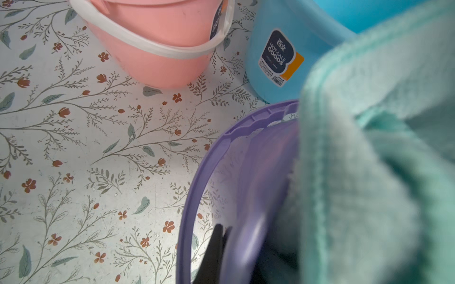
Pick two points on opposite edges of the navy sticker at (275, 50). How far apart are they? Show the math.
Actual size ≈ 3.9 cm
Opposite edges: (266, 44), (290, 61)
Size in pixels = √((290 − 266)² + (61 − 44)²) = 29 px
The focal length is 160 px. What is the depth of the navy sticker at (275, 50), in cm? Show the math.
Distance from the camera = focal length × actual size ÷ size in pixels = 160 × 3.9 ÷ 29 = 21.5 cm
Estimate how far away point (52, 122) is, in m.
0.24
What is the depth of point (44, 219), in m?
0.22
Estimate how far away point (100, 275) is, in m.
0.21
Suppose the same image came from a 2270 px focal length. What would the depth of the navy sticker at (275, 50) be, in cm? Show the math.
Distance from the camera = focal length × actual size ÷ size in pixels = 2270 × 3.9 ÷ 29 = 305.3 cm
